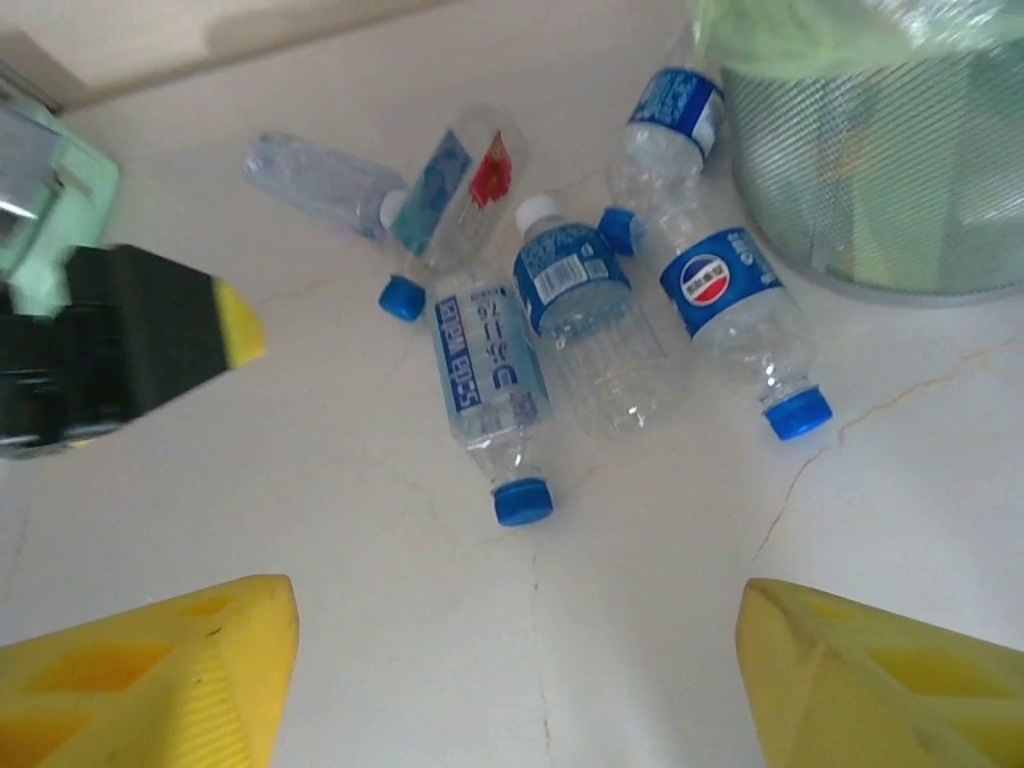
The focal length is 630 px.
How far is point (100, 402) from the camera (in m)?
0.208
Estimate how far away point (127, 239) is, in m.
0.625
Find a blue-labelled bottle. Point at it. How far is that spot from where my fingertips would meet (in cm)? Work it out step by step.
Where the fingertips would meet: pixel (517, 608), depth ≈ 9.4 cm
Blue-labelled bottle: pixel (492, 380), depth ≈ 36.0 cm
Forward = object depth - fingertip depth = 36.0 - 9.4 = 26.6 cm
Right of the fingertips ≈ -1.1 cm
Down from the fingertips ≈ -3.6 cm
Total distance = √(forward² + right² + down²) = √(26.6² + (-1.1)² + (-3.6)²) = 26.9 cm
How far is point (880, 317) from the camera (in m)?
0.353
